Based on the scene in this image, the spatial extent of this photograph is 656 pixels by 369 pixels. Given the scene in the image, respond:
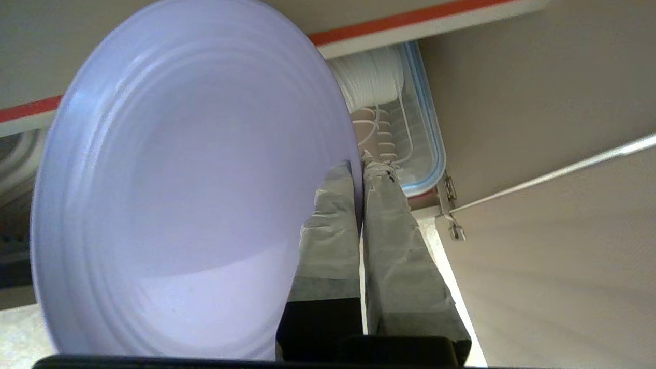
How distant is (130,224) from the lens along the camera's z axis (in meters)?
0.205

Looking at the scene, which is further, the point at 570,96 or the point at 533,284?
the point at 533,284

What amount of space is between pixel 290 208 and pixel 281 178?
16 millimetres

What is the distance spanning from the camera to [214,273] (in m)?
0.188

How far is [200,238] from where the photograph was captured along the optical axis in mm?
193

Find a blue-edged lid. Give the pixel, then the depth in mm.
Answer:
(424,139), 393 mm

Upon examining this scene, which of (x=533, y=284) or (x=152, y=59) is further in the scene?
(x=533, y=284)

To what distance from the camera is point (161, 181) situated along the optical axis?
203 millimetres

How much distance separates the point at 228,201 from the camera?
0.188 metres

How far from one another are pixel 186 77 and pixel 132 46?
33 mm

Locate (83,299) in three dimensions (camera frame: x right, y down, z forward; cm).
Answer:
(-14.2, 6.7, 19.1)

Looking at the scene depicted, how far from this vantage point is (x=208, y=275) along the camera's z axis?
0.619 ft

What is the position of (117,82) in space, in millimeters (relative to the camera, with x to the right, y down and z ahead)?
(-123, -60, 195)

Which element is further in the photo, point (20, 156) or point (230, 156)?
point (20, 156)

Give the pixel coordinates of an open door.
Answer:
(566, 268)

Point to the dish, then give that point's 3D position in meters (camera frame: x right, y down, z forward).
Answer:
(179, 180), at (-0.089, -0.002, 0.200)

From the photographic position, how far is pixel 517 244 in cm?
30.3

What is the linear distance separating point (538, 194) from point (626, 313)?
88 millimetres

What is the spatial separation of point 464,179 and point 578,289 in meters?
0.198

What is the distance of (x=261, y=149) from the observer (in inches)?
7.03
